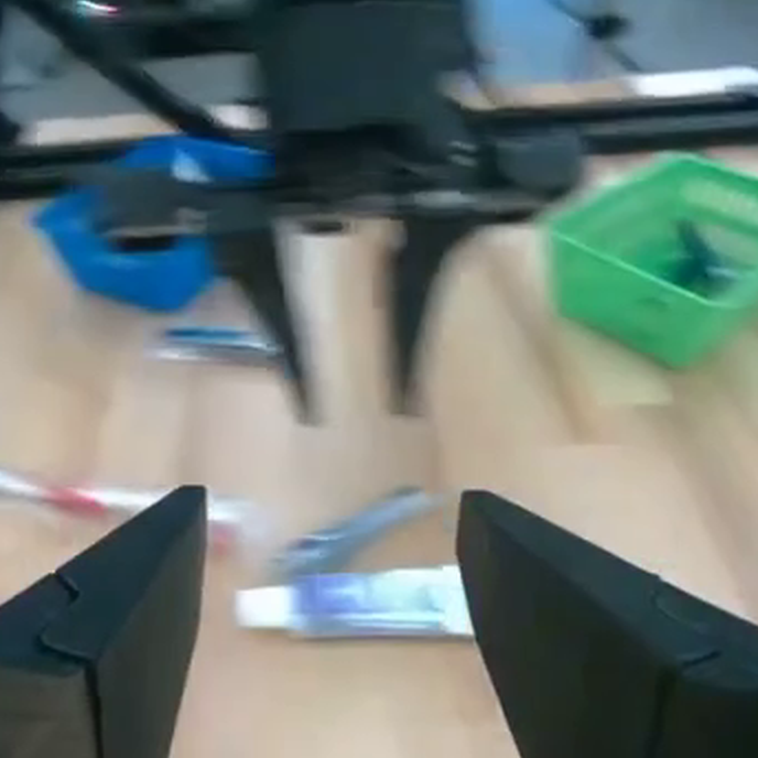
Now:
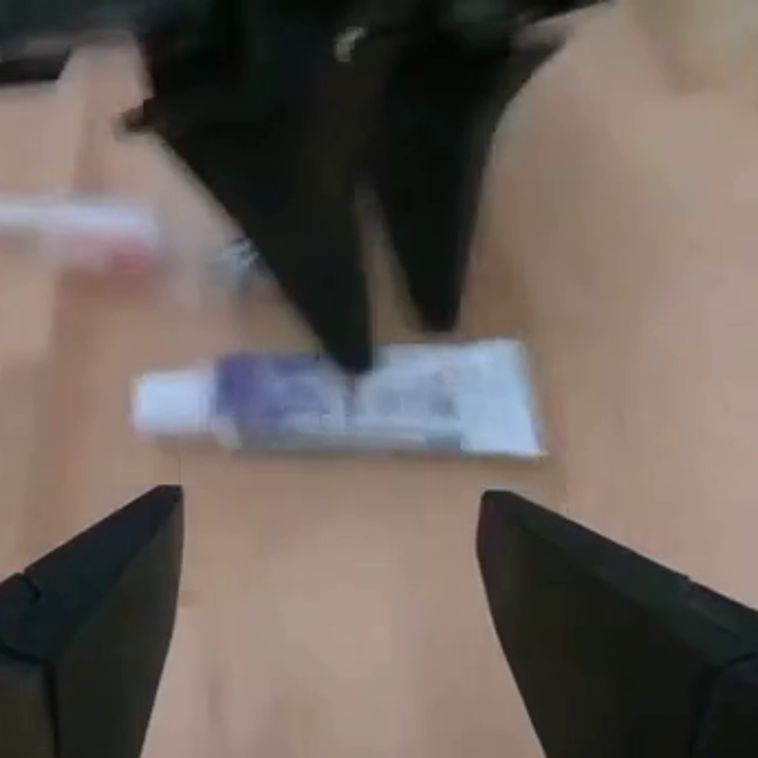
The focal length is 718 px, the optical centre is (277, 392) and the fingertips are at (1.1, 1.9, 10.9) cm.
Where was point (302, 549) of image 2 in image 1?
[346, 704]
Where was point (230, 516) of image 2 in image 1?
[295, 683]
